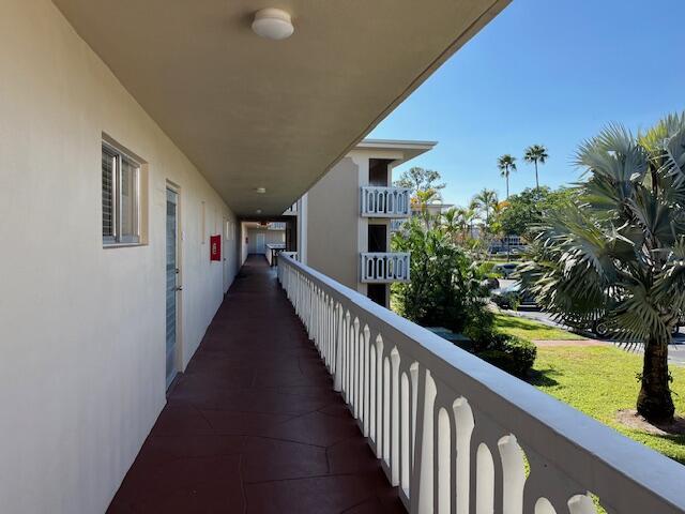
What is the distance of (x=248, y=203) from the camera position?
11.6 meters

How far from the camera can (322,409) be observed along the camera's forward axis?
3.89m

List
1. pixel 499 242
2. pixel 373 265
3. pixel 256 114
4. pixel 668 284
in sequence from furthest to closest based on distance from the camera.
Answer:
pixel 499 242
pixel 373 265
pixel 668 284
pixel 256 114

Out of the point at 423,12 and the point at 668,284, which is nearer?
the point at 423,12

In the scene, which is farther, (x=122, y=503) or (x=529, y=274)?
(x=529, y=274)

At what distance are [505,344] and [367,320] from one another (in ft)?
33.6

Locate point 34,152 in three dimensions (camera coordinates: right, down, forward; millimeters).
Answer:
(-1133, -384, 1707)

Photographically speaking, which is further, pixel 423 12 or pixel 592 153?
pixel 592 153

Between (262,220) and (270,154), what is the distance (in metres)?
15.5

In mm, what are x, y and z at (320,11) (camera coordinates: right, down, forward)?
(-93, -1038, 1960)

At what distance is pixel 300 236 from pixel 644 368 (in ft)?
36.0

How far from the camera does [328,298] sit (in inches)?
197

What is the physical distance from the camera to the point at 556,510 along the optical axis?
113cm

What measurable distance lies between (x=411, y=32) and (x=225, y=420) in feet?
10.0

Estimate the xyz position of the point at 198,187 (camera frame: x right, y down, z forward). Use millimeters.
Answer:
(-2036, -976, 6559)

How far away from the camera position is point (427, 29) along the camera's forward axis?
84.2 inches

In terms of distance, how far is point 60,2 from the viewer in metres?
1.84

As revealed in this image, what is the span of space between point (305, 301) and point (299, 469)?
4421mm

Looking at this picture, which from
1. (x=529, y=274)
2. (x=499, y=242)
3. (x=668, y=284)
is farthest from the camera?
(x=499, y=242)

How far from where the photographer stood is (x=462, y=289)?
56.9 feet

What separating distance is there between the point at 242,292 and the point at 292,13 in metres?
10.7

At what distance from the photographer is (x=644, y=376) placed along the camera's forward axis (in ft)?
25.5

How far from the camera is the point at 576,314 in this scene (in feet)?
23.5
